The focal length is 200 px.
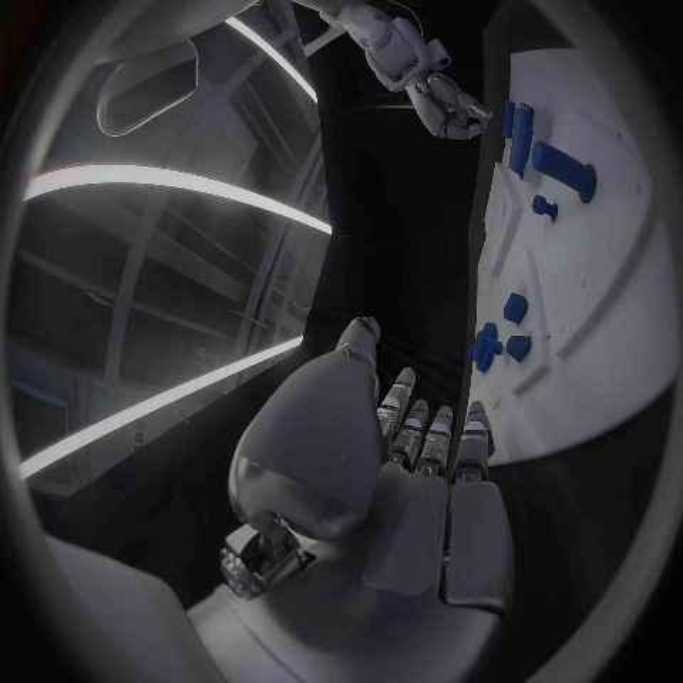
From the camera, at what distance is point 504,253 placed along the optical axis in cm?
20.4

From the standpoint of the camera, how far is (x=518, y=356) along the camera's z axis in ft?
0.41

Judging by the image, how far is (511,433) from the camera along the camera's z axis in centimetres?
12.7
